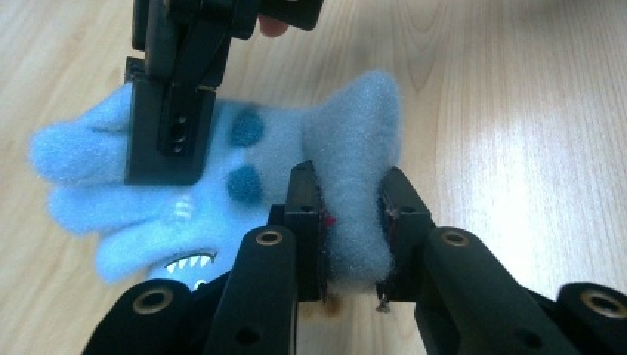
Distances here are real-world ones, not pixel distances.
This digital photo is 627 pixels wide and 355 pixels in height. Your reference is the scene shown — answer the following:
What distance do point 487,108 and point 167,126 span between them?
15.7 centimetres

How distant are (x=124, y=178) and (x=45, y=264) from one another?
0.132 metres

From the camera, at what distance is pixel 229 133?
0.338 ft

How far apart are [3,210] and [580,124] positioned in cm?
34.4

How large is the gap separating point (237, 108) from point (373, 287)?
69 millimetres

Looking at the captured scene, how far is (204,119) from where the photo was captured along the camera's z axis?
95mm

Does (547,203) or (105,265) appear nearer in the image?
(105,265)

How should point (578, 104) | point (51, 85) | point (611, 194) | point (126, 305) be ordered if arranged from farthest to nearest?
point (51, 85) → point (578, 104) → point (611, 194) → point (126, 305)

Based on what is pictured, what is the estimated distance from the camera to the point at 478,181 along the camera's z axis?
155 mm

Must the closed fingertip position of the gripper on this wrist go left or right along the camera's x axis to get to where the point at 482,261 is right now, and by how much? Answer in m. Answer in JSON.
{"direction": "right", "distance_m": 0.024}

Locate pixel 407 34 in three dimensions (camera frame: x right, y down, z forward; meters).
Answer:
(0.059, -0.091, 0.203)

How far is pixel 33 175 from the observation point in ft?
0.718

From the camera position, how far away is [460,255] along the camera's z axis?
0.065m

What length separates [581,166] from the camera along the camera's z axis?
14.8cm

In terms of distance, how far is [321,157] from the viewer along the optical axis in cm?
9.4

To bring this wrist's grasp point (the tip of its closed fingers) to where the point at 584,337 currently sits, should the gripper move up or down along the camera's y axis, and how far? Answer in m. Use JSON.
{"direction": "down", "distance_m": 0.018}

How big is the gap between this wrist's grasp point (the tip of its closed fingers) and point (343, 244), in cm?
3.6

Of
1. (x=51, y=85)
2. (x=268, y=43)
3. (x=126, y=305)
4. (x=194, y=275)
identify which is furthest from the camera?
(x=51, y=85)

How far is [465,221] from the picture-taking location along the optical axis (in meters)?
0.149

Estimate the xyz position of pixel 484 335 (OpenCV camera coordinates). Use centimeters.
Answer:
(2.5, 2.3, 4.7)

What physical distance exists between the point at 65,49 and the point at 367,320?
321 millimetres

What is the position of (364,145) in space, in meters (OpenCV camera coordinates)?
(0.014, -0.009, 0.090)

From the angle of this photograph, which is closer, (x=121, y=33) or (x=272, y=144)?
(x=272, y=144)

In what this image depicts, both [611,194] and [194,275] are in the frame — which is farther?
[611,194]

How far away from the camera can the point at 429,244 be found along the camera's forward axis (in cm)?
6.9

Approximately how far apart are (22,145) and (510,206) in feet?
1.044

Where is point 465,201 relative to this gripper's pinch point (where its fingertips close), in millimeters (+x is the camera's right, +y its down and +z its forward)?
(63, 4, 39)
